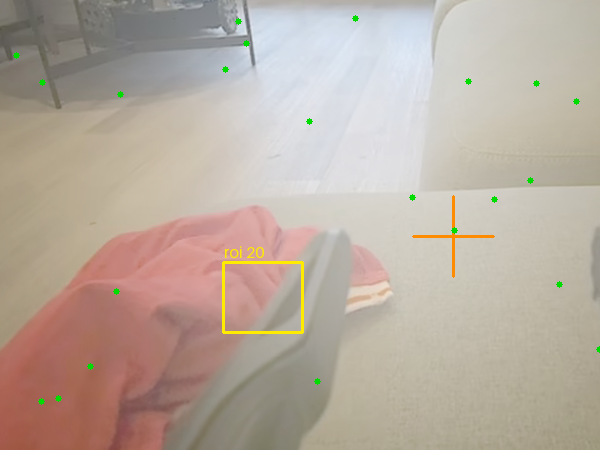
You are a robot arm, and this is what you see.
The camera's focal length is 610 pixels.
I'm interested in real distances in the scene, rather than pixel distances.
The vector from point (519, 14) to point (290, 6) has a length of 2.6 m.
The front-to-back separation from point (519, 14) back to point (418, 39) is 1.5 m.
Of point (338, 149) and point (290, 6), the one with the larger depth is point (290, 6).
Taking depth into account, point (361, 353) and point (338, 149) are 1.3 m apart.
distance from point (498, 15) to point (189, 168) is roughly 0.8 m
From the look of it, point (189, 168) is 1.6 m from the camera.
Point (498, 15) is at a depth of 1.3 m.
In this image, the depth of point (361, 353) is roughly 0.3 m.
